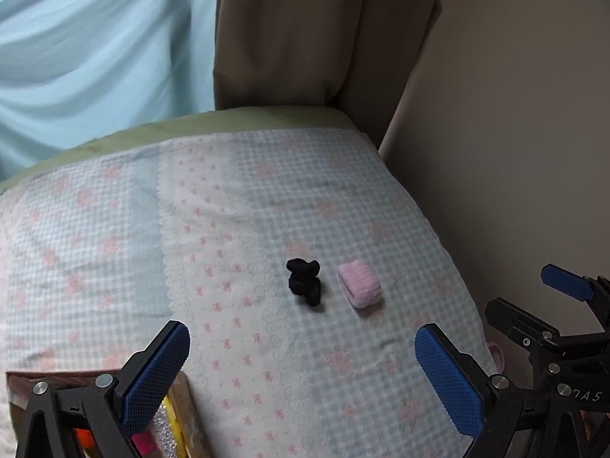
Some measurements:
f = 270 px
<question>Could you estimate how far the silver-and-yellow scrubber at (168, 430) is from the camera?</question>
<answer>22.9 cm</answer>
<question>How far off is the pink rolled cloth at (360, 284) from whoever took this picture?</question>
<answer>42.1 cm</answer>
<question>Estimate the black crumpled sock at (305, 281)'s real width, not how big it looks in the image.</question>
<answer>5.2 cm</answer>
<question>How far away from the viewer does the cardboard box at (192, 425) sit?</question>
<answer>26.3 cm</answer>
